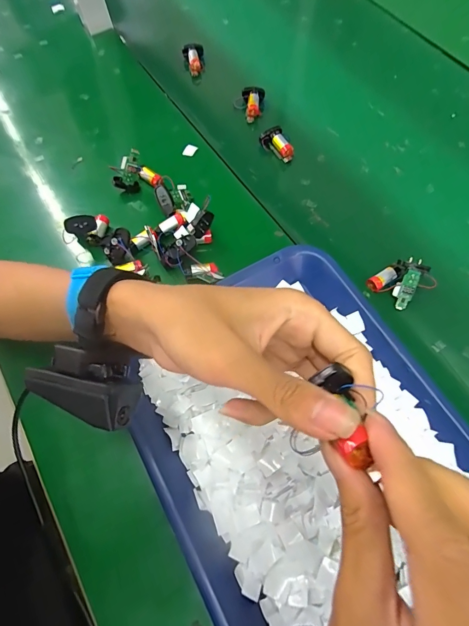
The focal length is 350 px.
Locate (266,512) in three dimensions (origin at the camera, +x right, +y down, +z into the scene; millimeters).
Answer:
(27, 166, 294)

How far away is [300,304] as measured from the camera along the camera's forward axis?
0.18m

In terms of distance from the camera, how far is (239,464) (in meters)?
0.30

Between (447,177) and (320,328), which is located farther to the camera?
(447,177)

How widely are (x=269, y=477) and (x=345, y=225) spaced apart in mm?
301

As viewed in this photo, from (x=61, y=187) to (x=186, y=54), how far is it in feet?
1.00

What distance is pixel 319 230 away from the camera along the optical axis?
432mm

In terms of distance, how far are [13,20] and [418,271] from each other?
76.8 cm

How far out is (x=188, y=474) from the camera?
0.31 meters

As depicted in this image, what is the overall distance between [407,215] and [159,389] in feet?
1.18

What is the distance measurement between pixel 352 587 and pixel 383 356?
238 millimetres

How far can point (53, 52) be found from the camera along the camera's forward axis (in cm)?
57.0

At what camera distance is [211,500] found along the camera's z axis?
0.978 feet

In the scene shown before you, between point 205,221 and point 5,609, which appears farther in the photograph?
point 205,221

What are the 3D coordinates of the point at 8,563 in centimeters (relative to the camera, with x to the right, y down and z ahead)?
(-16.5, 18.3, 25.7)

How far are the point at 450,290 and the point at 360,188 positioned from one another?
16.9cm

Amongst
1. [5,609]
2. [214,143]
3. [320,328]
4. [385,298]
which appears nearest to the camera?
[320,328]

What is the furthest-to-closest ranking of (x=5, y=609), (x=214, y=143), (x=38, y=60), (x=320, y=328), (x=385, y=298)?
(x=38, y=60)
(x=214, y=143)
(x=385, y=298)
(x=5, y=609)
(x=320, y=328)

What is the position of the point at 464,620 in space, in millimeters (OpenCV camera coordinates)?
(61, 82, 94)

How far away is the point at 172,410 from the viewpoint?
320mm

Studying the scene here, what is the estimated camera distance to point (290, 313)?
0.18 metres

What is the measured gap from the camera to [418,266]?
372mm
